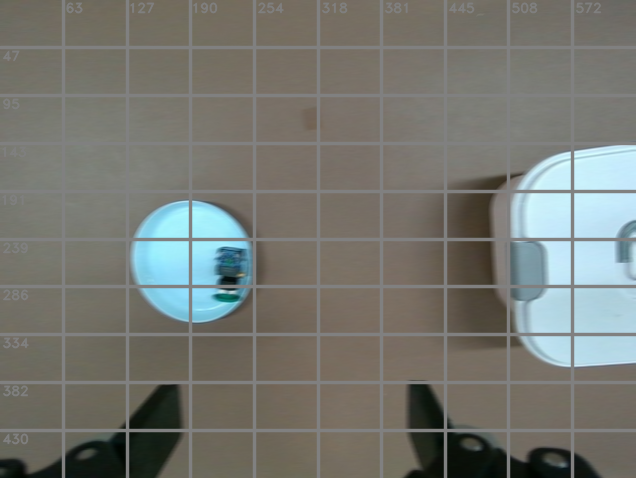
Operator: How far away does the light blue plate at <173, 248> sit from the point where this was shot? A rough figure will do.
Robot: 586 millimeters
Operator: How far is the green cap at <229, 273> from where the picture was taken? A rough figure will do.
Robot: 558 millimeters
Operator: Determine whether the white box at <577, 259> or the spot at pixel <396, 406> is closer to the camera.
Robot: the white box at <577, 259>
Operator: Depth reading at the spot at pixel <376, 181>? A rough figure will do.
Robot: 555 millimeters
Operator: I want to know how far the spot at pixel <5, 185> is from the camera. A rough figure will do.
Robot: 591 millimeters
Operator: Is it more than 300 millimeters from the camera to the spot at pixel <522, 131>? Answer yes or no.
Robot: yes
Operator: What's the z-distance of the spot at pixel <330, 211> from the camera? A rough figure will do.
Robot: 565 millimeters
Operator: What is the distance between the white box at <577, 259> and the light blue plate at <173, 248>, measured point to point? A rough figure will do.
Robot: 530 millimeters
